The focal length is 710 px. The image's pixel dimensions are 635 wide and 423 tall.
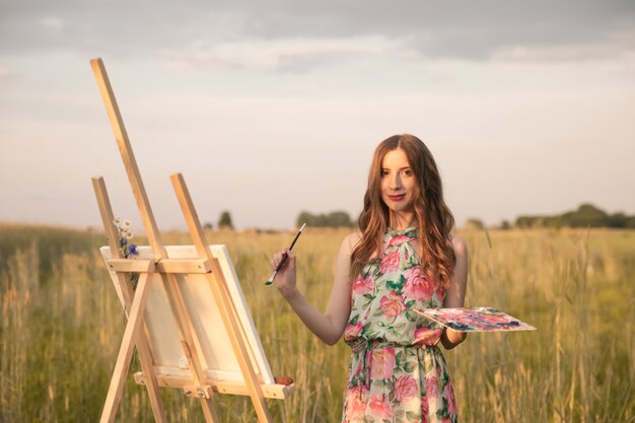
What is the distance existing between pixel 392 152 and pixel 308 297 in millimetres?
3753

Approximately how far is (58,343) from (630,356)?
4357mm

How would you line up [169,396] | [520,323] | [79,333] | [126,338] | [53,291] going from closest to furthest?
[520,323] → [126,338] → [169,396] → [79,333] → [53,291]

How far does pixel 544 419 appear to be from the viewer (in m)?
3.58

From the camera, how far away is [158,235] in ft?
8.39

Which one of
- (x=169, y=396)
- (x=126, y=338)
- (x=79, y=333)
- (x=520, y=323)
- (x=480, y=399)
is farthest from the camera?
(x=79, y=333)

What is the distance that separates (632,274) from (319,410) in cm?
748

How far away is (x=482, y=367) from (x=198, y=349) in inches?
71.9

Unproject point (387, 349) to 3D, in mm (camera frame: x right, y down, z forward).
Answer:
(240, 469, 2416)

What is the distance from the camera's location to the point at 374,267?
99.7 inches

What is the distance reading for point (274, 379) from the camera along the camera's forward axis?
238 centimetres

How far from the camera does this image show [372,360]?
7.95 ft

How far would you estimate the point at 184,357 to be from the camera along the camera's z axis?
2.62 metres

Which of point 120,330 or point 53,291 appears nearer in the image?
point 120,330

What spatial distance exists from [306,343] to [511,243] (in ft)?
17.5

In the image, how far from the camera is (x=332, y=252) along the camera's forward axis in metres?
12.3

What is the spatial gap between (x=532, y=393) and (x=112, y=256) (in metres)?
2.15

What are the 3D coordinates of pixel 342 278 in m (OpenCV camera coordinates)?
(0.09, 0.24, 2.56)

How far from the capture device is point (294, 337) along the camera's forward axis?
5.52 meters

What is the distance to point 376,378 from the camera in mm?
2393

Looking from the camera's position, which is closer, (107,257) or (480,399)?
(107,257)

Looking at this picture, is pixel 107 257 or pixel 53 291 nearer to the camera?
pixel 107 257

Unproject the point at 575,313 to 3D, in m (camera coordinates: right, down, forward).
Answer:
(1.39, 0.55, 3.84)
